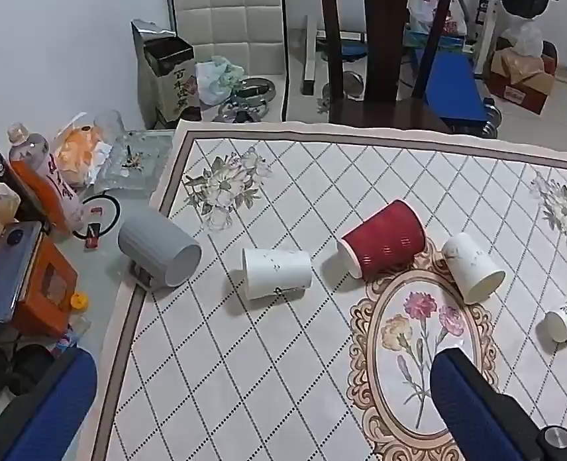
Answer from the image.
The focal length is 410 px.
[request] What's the depth to the spot at <150, 460>? (Unit: cm) Just the number.
[reply] 43.2
[request] Please determine how far apart the spot at <348, 77> and the spot at <150, 460> are. (Unit: cm) Just the number.
[reply] 189.2
[request] Please report the distance between the lens and the spot at <322, 65>. (Unit: cm) Just the number.
[reply] 221.8
[request] Need the farther of the spot at <532, 254> and the spot at <348, 77> from the camera.
[reply] spot at <348, 77>
[request] The spot at <315, 296> is how far from the camera? (Unit: cm) Just the number.
[reply] 56.7
